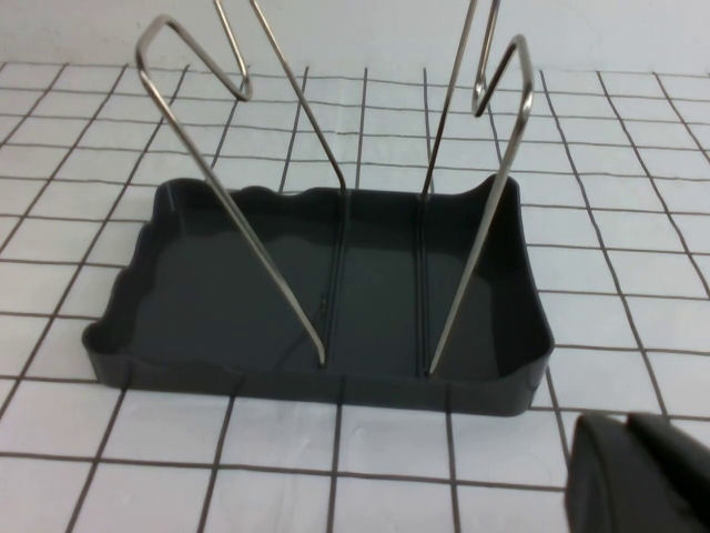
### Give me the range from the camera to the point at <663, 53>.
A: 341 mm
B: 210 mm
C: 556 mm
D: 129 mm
C

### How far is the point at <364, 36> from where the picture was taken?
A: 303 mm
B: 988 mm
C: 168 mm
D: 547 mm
D

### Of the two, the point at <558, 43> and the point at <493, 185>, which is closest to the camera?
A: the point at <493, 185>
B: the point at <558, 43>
A

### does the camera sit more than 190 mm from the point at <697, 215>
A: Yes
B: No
A

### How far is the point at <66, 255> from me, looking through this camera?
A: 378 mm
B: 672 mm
A

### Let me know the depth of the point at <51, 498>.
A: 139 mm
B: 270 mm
B

